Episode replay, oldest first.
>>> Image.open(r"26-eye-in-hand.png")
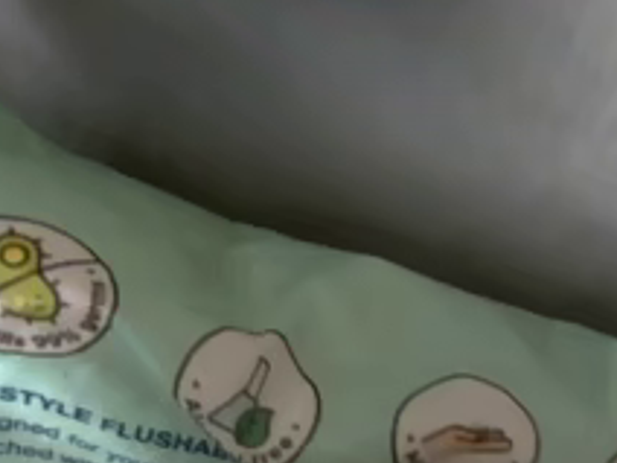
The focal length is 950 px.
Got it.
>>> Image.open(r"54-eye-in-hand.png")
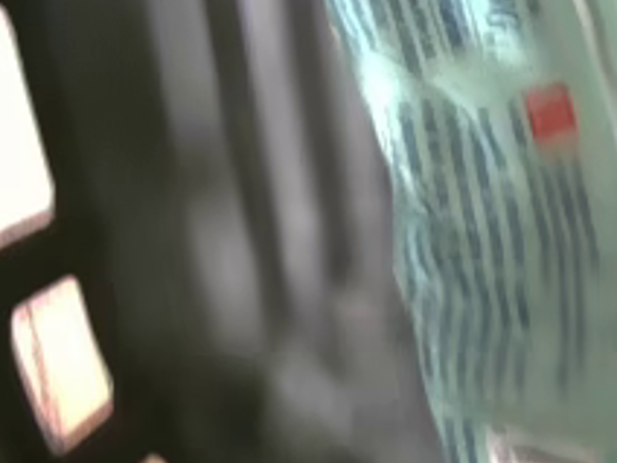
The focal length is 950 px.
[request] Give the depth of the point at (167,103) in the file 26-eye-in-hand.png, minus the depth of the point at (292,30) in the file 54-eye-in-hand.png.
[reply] -26 mm.
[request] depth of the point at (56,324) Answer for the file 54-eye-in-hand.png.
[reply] Roughly 133 mm.
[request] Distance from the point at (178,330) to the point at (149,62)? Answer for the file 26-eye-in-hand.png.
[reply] Roughly 33 mm.
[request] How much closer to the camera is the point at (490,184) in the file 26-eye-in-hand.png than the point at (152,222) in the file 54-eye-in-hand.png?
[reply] 40 mm.
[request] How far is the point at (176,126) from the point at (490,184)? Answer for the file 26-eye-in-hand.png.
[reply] Roughly 34 mm.
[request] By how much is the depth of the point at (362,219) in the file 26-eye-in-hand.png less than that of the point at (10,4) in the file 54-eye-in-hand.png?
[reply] 21 mm.
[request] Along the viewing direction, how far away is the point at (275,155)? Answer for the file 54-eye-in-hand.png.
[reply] Roughly 140 mm.
